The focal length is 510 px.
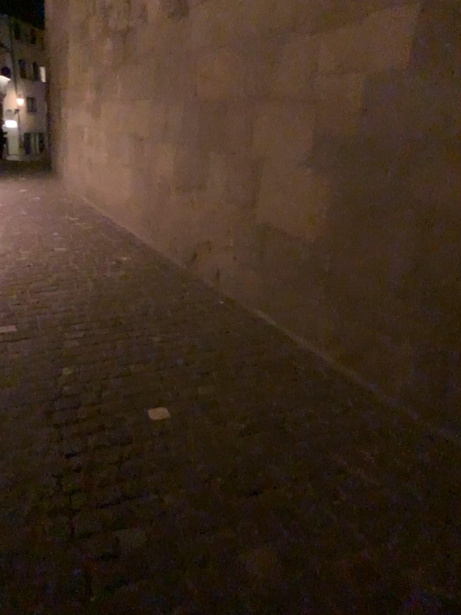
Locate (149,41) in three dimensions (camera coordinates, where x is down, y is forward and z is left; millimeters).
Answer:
(-2527, 4965, 785)

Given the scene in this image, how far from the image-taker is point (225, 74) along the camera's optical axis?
3695 mm

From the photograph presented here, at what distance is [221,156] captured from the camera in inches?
151

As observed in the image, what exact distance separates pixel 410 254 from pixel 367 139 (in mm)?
627

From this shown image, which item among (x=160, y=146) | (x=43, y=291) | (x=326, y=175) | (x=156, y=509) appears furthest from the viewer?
(x=160, y=146)

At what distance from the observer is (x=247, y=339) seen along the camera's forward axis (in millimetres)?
3074

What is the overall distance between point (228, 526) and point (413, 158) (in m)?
1.72

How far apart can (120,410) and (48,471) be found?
1.49 feet

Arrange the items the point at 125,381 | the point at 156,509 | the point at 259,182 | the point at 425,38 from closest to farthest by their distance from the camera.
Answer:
the point at 156,509 → the point at 425,38 → the point at 125,381 → the point at 259,182

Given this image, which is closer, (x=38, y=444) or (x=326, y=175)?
(x=38, y=444)

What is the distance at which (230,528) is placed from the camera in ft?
5.60

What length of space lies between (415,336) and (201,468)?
115cm

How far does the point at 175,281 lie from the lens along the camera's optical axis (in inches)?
160

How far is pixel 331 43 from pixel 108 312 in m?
2.09

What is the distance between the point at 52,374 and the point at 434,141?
2115 millimetres

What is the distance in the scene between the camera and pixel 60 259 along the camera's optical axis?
14.7 feet

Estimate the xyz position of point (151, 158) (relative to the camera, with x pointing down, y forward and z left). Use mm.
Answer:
(-1389, 4988, 765)

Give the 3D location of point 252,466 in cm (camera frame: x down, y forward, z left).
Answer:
(65, 200, -9)

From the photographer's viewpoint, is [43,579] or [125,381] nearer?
[43,579]

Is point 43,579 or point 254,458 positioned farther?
point 254,458

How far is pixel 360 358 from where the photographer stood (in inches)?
105

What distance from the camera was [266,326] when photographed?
3.26 m

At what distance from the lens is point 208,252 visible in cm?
410
